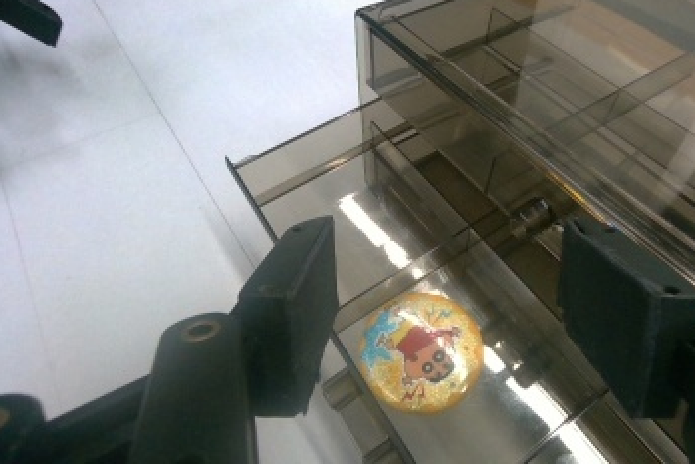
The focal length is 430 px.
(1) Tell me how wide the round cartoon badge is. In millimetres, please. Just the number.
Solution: 41
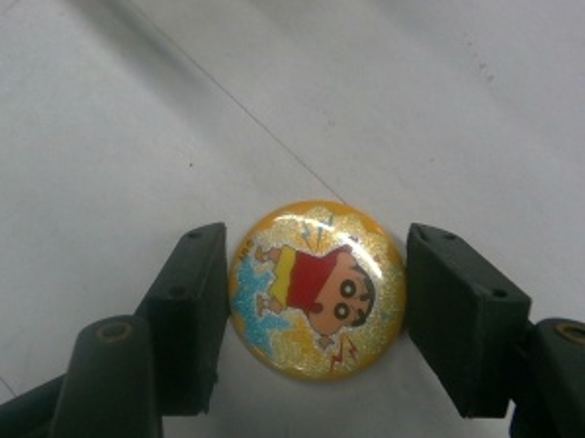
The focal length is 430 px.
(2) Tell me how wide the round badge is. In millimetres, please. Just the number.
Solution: 37
